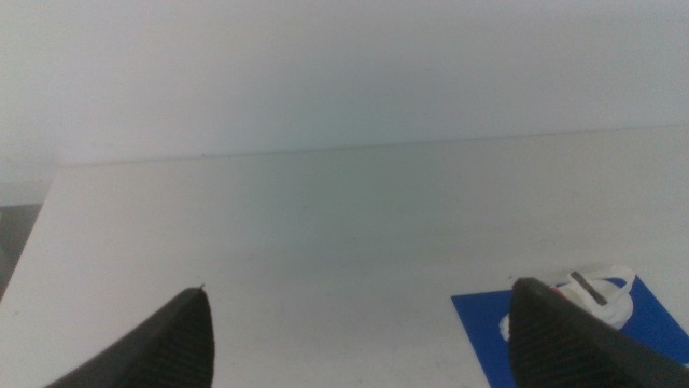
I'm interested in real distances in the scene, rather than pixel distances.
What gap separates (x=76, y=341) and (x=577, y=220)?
54.1 centimetres

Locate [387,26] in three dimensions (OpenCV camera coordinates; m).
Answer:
(0.044, -0.203, 0.584)

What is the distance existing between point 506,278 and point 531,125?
0.997 ft

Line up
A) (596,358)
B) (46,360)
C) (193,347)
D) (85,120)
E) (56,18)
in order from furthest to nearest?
(85,120) > (56,18) > (46,360) > (193,347) > (596,358)

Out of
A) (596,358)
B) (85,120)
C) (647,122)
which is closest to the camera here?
(596,358)

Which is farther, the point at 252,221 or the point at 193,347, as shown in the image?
the point at 252,221

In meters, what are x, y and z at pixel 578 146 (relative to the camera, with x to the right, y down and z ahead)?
(0.336, -0.074, 0.718)

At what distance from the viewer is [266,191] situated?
604 millimetres

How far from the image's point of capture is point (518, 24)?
612 millimetres

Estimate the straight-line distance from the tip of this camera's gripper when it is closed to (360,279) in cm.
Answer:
37.8

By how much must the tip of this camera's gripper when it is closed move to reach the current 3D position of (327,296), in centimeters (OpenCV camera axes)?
(-2.5, 6.9, 35.3)

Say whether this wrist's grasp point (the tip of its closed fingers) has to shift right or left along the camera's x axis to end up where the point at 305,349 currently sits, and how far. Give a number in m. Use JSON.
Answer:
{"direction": "left", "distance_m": 0.042}

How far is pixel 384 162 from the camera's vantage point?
0.67 meters

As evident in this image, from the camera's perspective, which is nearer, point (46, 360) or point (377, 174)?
point (46, 360)

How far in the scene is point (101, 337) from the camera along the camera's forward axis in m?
0.42

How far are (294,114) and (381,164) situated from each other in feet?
0.44

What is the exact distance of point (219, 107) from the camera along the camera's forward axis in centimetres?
61.3

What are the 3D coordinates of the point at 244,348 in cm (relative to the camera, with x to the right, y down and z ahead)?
(-9.0, 13.1, 42.1)

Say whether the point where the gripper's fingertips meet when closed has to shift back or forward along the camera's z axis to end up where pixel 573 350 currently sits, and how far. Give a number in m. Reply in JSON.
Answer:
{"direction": "back", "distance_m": 0.030}

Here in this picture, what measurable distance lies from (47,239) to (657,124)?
846 millimetres

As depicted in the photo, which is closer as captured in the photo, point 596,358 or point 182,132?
point 596,358

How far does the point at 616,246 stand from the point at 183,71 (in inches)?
21.09

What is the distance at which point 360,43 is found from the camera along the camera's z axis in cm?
59.2

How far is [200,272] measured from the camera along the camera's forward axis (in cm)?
49.1

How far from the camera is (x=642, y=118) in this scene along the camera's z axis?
2.444 feet

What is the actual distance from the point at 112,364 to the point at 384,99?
1.949 ft

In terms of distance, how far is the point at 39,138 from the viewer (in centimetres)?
59.3
